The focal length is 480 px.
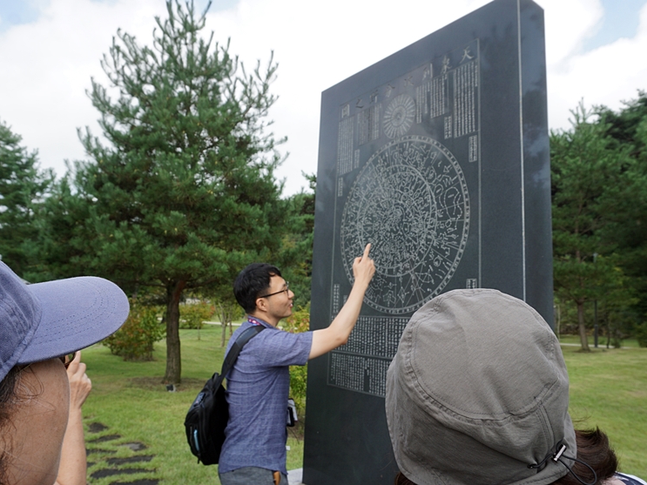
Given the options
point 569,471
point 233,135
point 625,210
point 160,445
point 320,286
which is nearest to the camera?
point 569,471

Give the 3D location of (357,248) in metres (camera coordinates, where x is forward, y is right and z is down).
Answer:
(2.96, 0.21, 0.04)

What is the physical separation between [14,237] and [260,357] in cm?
1290

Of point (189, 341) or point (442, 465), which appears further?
point (189, 341)

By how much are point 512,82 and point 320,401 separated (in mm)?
2124

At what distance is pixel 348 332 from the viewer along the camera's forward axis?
216cm

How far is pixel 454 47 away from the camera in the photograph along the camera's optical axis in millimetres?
2543

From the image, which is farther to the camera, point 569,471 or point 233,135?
point 233,135

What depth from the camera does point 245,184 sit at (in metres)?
8.02

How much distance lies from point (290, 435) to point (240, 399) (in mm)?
4082

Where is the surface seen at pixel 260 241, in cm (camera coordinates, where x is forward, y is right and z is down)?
(798, -104, -1)

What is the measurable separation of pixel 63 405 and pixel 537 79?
7.47 ft

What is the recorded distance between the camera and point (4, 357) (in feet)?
1.86

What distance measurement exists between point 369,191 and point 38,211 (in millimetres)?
6883

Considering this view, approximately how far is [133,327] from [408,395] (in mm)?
11562

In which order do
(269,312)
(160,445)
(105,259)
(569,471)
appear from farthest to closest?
1. (105,259)
2. (160,445)
3. (269,312)
4. (569,471)

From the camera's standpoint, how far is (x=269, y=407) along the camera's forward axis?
6.57ft

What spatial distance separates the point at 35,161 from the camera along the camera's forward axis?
546 inches

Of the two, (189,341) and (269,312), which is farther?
(189,341)

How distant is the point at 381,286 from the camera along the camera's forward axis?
2.70m

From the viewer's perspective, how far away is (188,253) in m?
7.20

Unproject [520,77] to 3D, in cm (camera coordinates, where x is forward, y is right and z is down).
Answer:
(219, 90, -76)

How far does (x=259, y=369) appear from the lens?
6.54ft
